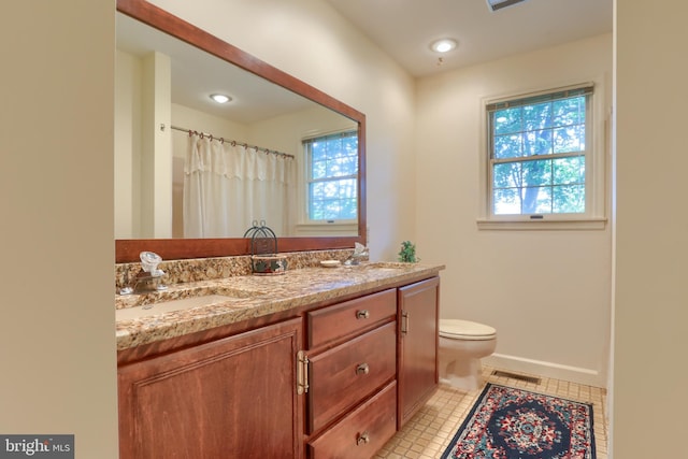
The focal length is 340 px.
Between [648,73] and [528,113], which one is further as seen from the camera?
[528,113]

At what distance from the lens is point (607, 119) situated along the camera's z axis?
2.45 meters

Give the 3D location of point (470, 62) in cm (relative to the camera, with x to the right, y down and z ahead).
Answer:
(108, -142, 291)

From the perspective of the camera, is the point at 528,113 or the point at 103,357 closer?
the point at 103,357

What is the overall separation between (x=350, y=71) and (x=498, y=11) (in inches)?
40.3

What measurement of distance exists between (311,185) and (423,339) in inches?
43.8

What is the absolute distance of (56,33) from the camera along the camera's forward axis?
445mm

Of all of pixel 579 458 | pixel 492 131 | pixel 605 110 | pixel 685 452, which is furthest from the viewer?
pixel 492 131

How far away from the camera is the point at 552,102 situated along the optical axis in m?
2.69

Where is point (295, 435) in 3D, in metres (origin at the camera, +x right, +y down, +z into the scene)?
(-0.16, 0.65, 1.08)

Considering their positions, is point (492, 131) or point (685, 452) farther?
point (492, 131)

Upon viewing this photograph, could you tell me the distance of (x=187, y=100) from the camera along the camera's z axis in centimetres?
145

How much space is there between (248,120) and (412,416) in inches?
71.1

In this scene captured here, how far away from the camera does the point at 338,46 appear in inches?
89.1

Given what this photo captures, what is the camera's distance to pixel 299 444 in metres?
1.10

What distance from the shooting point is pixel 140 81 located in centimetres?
127

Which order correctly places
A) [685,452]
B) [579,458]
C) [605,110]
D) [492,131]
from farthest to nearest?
1. [492,131]
2. [605,110]
3. [579,458]
4. [685,452]

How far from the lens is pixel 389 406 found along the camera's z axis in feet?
5.32

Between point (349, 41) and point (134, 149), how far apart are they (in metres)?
1.71

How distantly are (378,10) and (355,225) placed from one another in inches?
55.8

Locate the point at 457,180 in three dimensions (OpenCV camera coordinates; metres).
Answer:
(1.00, -0.44, 3.03)

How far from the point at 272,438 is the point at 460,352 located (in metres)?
1.73

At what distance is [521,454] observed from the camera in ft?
5.61
